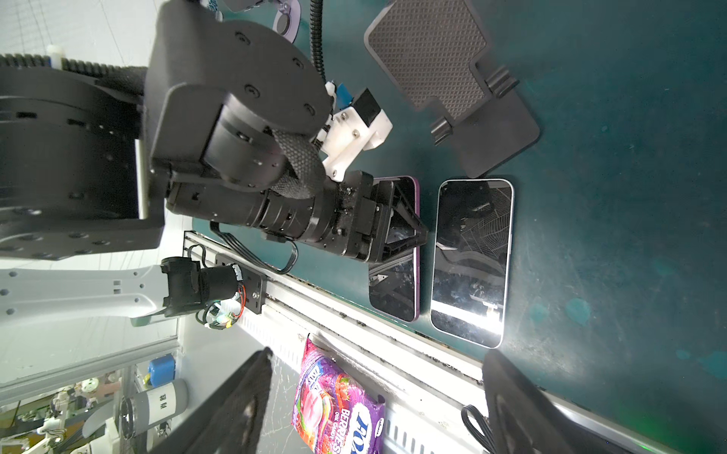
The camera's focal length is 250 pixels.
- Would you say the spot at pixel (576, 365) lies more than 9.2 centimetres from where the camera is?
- yes
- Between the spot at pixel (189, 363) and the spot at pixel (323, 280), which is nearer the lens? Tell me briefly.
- The spot at pixel (323, 280) is nearer.
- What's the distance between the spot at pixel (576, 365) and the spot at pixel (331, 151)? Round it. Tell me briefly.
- Close to 26 centimetres.
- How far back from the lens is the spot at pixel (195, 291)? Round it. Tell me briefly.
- Roughly 43 centimetres from the viewpoint.
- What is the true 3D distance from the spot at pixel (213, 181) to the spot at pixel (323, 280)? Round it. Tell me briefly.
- Estimated: 27 centimetres.
